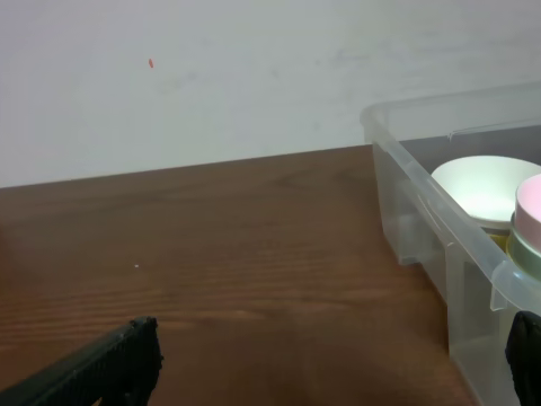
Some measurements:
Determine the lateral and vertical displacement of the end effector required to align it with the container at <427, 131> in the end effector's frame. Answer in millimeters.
right by 106, then down by 28
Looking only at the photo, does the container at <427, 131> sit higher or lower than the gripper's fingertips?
higher
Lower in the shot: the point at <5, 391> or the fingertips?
the point at <5, 391>
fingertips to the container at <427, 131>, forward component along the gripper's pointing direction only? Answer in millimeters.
304
